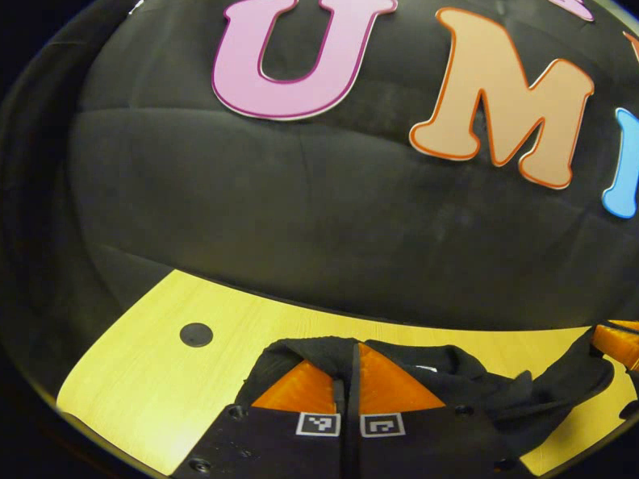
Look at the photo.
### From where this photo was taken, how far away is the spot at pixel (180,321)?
34.0 cm.

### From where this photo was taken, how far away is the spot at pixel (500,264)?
37.1 cm.

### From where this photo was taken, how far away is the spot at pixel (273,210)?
38.3 cm.

